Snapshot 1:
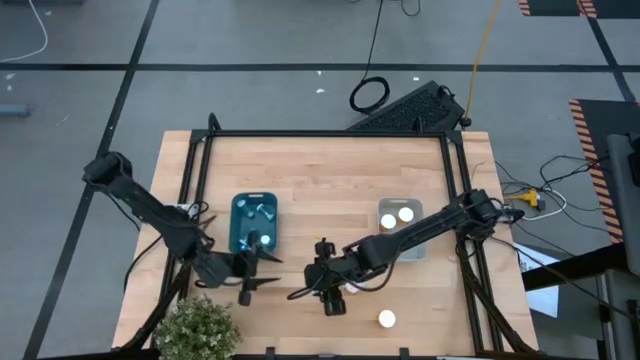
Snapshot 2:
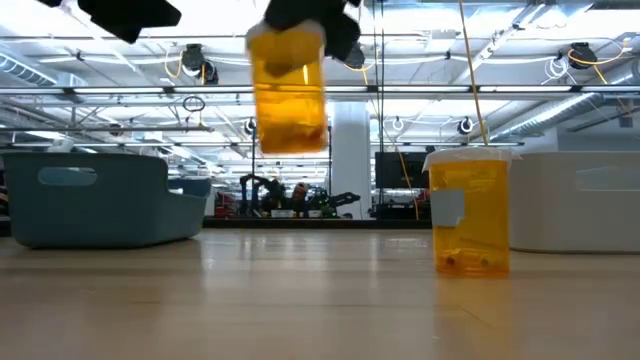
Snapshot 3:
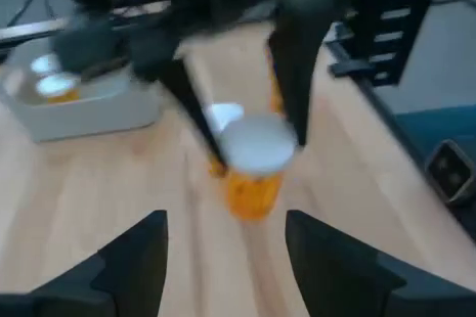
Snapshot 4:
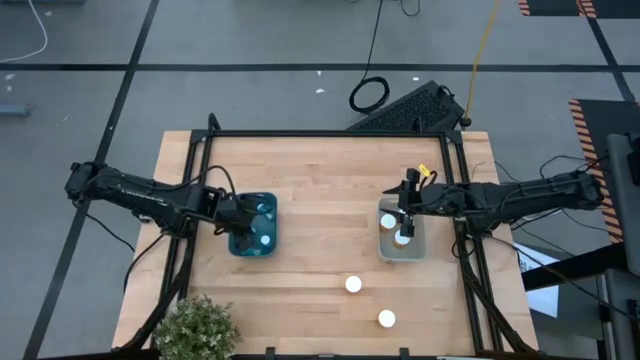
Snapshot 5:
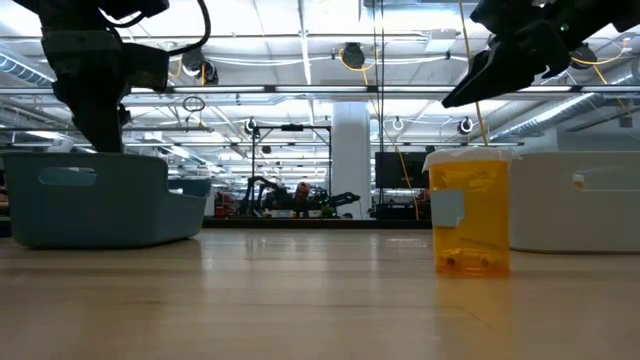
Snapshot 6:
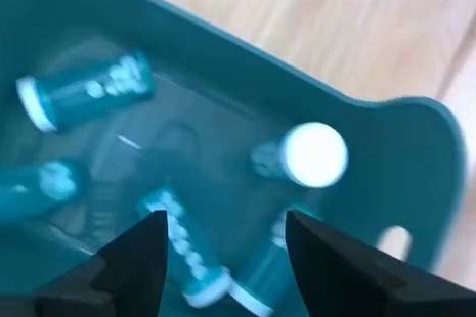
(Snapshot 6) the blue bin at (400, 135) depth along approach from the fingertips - 40 millimeters
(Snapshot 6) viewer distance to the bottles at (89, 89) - 165 millimeters
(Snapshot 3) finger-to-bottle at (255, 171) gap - 80 millimeters
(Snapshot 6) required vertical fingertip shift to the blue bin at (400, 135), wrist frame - up by 21 millimeters
